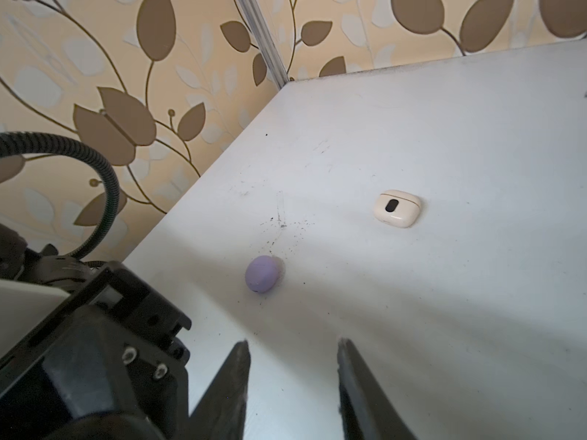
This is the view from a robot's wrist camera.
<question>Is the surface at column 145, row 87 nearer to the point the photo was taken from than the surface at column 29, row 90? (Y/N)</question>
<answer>N</answer>
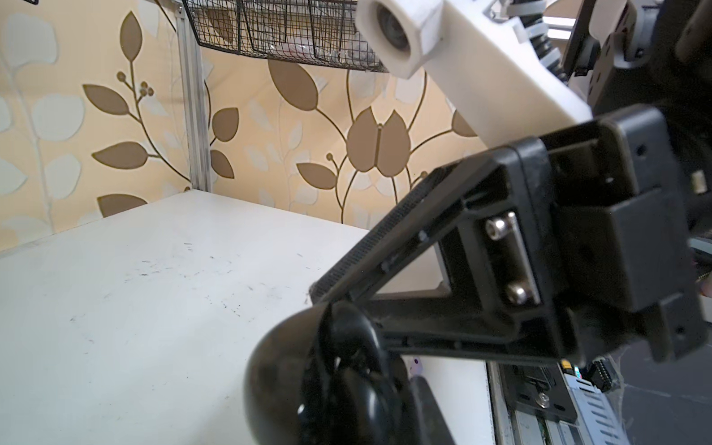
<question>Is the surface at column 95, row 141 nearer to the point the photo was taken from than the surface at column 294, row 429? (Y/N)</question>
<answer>N</answer>
